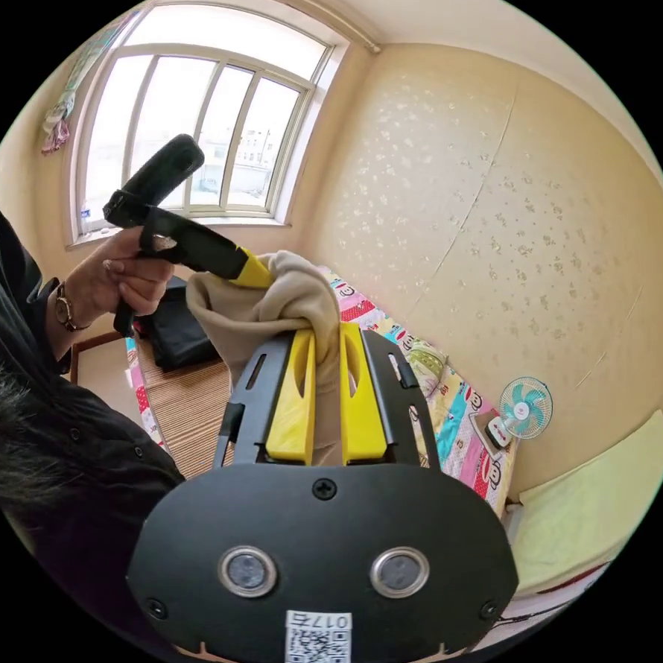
- Say which is nearer to the lens: the point at (x=477, y=348) or the point at (x=359, y=278). Answer in a sentence.
- The point at (x=477, y=348) and the point at (x=359, y=278) differ in depth, and the closer of them is the point at (x=477, y=348).
- what is distance of the point at (x=221, y=367) to the camera
Answer in a sentence.
- Seen from the camera, the point at (x=221, y=367) lies at a depth of 0.89 meters.
- I want to know how far the point at (x=469, y=221) is from the camera. Answer in a sentence.
- In camera coordinates, the point at (x=469, y=221) has a depth of 1.29 meters.
- I want to know how far the point at (x=426, y=176) is from the camera. Answer in a sentence.
- The point at (x=426, y=176) appears at a camera distance of 1.40 meters.
